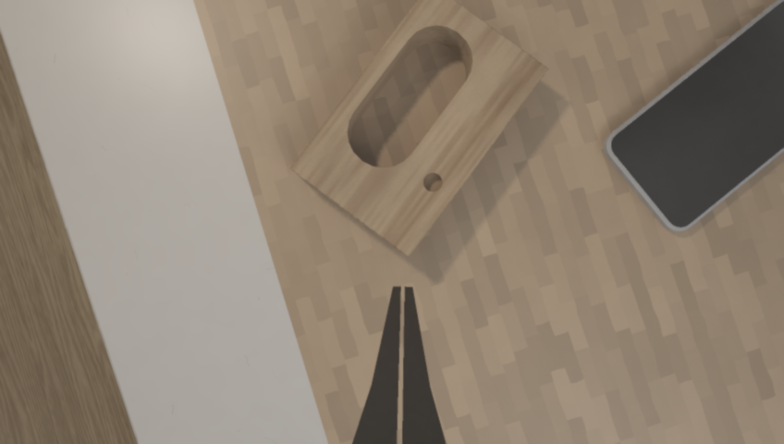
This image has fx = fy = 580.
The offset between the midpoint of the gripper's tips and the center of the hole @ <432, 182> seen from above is 5.5 centimetres.
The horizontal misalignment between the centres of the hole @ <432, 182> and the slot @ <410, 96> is 4.9 centimetres.
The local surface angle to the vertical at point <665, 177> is 90°.
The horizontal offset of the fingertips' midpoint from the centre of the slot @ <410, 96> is 9.8 centimetres.
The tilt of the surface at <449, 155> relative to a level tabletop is 0°.
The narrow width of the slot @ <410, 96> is 3.9 centimetres.
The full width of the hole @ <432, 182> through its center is 1.0 centimetres.
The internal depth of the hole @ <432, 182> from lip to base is 0.7 centimetres.
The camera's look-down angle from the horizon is 87°.
